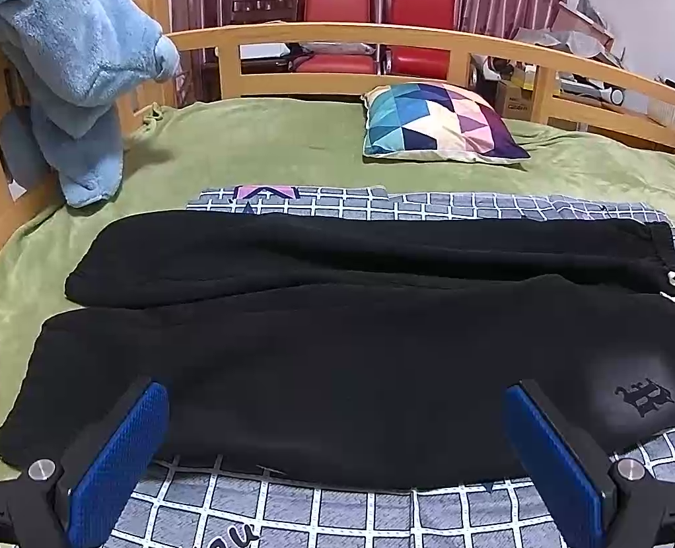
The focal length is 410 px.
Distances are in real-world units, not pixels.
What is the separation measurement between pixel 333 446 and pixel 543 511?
0.194 meters

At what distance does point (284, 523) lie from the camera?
0.895ft

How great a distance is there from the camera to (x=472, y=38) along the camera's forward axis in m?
0.948

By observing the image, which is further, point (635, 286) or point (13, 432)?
point (635, 286)

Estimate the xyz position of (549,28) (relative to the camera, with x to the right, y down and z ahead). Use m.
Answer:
(1.350, -1.555, 1.989)

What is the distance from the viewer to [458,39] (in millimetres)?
954

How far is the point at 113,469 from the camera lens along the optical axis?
76 mm

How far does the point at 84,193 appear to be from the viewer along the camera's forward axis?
635 millimetres

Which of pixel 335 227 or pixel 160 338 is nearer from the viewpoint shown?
pixel 160 338

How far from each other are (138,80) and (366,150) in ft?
1.572

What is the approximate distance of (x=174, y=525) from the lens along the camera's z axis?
0.259 meters

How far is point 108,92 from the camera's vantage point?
0.578 meters

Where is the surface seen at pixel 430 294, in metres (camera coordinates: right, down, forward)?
(0.105, 0.023, 0.452)

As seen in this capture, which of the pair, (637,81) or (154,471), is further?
(637,81)

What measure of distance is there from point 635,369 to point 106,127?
3.152 feet

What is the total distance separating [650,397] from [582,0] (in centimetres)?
241.8

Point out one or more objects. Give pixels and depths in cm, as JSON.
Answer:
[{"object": "wooden rail", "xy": [409, 36], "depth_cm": 96.5}, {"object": "blue plush towel", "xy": [72, 59], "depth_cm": 47.5}, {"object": "colourful pillow", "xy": [438, 122], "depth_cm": 82.4}]

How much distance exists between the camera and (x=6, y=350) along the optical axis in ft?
1.258
